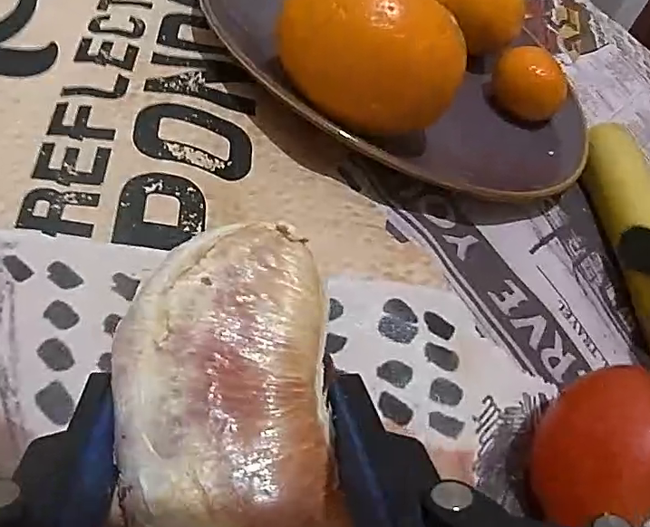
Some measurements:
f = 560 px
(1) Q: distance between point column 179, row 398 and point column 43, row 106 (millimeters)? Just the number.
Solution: 120
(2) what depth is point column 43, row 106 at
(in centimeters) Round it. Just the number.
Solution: 17
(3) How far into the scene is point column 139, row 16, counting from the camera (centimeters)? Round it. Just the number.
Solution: 20
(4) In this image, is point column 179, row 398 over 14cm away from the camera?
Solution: No
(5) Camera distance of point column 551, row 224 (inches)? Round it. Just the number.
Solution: 9
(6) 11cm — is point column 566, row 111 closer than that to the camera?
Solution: No
